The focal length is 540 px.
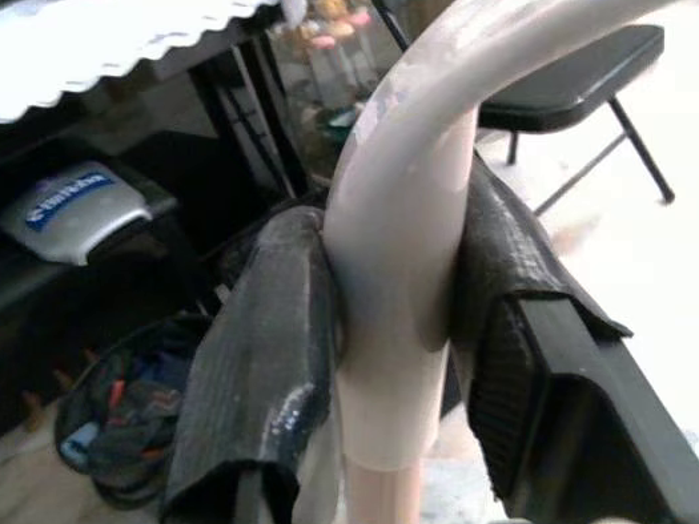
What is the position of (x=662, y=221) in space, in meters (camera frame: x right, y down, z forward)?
(0.652, -0.086, 1.123)

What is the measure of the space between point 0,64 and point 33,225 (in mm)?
235

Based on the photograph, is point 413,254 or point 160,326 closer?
point 413,254

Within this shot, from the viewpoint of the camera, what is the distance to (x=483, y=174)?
8.4 cm

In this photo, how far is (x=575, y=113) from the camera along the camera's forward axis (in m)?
0.837

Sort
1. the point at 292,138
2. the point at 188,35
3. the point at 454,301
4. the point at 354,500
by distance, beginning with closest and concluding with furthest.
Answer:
1. the point at 454,301
2. the point at 354,500
3. the point at 188,35
4. the point at 292,138

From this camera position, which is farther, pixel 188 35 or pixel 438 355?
pixel 188 35

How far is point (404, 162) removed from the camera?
63 millimetres

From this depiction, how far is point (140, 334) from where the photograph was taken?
0.879 meters

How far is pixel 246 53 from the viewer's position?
99.8cm

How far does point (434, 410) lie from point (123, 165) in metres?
0.937

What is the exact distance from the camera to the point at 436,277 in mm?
76

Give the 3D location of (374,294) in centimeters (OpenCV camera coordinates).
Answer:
(0.4, 0.5, 7.7)

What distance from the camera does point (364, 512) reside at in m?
0.121

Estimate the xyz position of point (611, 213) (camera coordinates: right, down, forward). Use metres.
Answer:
(0.577, -0.108, 1.181)

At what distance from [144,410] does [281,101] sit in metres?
0.629

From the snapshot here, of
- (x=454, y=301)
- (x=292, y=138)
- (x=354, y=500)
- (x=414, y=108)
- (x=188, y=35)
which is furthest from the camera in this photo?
(x=292, y=138)

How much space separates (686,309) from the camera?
3.110 feet

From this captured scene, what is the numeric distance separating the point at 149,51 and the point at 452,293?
0.838m

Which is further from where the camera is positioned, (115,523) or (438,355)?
(115,523)

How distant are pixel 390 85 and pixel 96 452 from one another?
795 millimetres

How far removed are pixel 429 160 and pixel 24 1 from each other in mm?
1030

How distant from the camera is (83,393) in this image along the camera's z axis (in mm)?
803
